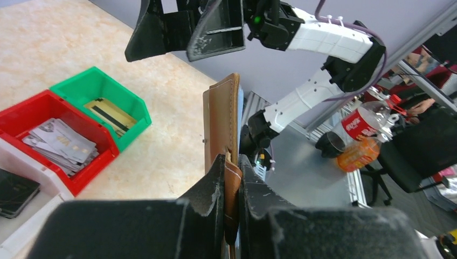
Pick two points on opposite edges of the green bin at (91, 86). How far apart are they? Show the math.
Physical span ≈ 18.4 cm
Opposite edges: (75, 76), (140, 133)
Span in pixels = √((140 - 75)² + (133 - 76)²) = 86 px
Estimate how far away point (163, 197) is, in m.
0.527
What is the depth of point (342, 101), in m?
0.888
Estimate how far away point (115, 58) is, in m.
0.703
